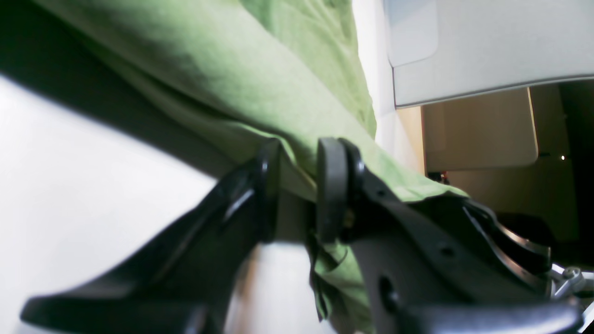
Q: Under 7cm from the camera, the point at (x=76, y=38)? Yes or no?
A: No
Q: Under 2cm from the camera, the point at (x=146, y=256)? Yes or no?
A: No
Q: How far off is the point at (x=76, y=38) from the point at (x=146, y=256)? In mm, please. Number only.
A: 88
